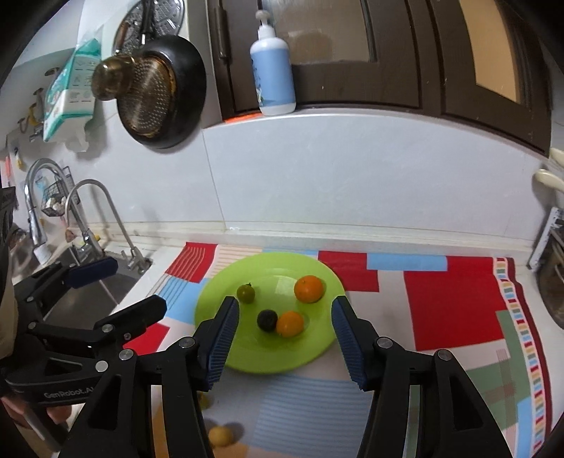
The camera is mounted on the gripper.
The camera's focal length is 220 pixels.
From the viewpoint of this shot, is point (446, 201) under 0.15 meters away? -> no
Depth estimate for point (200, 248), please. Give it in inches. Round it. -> 17
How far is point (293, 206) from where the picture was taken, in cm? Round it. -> 36
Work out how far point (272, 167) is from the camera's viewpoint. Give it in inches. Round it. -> 13
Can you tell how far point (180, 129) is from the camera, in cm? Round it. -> 29
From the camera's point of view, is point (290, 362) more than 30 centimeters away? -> no
